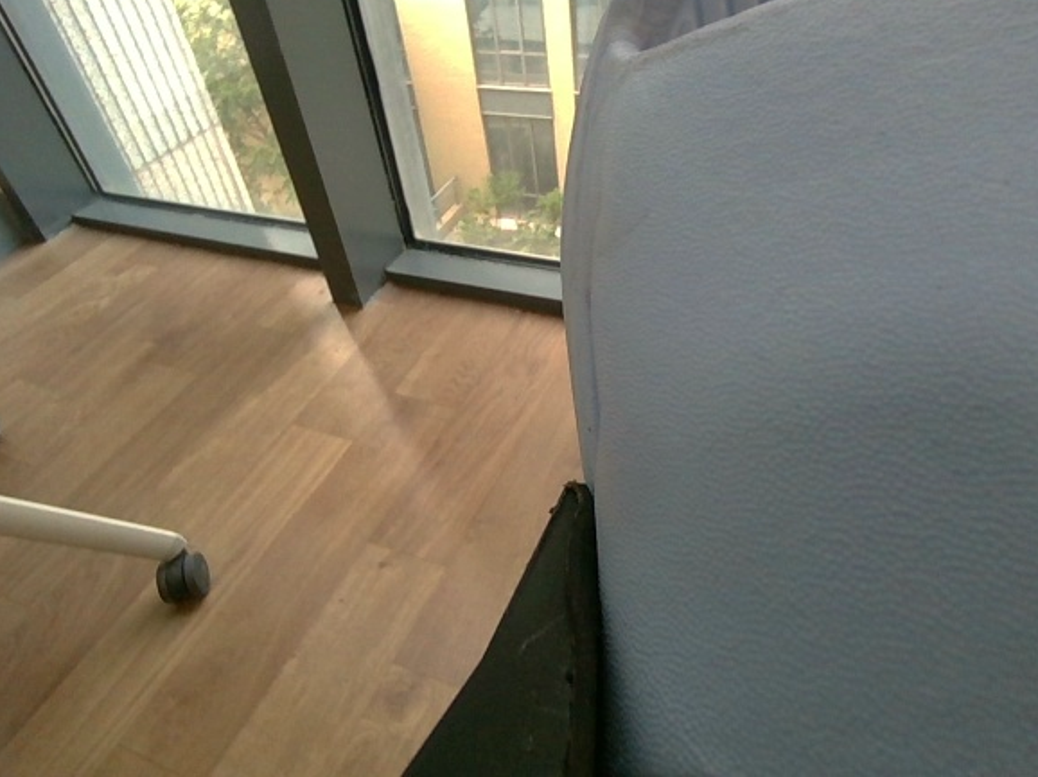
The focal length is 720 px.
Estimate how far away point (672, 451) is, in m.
0.068
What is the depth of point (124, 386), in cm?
111.6
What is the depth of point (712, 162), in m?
0.068
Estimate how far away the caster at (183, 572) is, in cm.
77.6
